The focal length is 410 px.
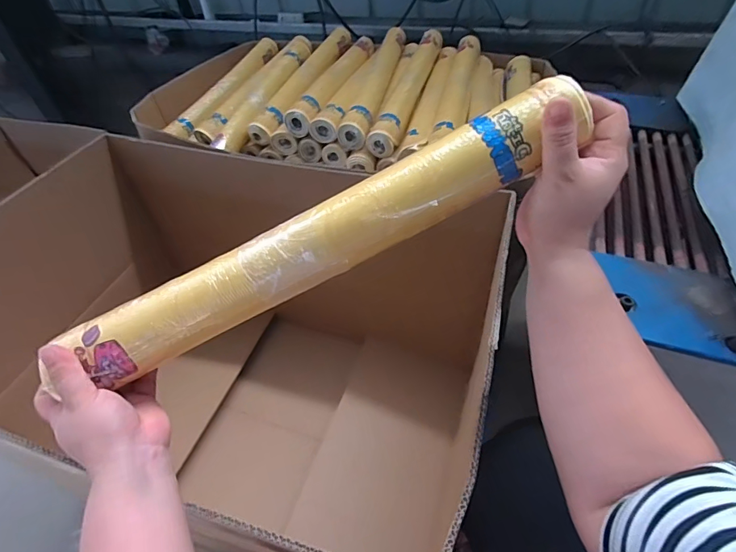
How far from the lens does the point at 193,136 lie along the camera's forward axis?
1055 mm

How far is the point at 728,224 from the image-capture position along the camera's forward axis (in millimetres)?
534

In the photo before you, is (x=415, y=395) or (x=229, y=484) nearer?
(x=229, y=484)

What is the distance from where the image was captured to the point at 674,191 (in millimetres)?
679

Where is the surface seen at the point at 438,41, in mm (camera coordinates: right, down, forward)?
(198, -658, 1157)

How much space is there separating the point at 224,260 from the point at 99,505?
0.21 meters

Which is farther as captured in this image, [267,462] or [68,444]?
[267,462]

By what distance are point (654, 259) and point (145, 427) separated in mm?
651

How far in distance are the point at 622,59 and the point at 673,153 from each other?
1.07m

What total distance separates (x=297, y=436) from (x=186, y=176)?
73.7 centimetres

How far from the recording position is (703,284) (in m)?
0.52

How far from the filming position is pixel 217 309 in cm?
35.1

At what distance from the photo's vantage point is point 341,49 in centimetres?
120.3

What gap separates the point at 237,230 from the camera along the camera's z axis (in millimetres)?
1175

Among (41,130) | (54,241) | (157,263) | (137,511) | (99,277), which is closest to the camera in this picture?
(137,511)

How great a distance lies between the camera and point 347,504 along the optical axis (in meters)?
0.99

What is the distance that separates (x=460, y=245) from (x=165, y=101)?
0.89 meters

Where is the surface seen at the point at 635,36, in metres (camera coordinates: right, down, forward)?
(1.042, -0.932, 1.604)

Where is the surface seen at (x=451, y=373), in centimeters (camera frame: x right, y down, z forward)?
(23.5, 27.6, 116.6)

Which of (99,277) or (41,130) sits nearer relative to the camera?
(99,277)

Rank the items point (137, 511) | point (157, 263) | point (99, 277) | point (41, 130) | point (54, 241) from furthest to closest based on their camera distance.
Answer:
point (41, 130)
point (157, 263)
point (99, 277)
point (54, 241)
point (137, 511)

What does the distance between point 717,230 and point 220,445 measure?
1.07 m

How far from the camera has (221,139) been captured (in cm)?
100.4
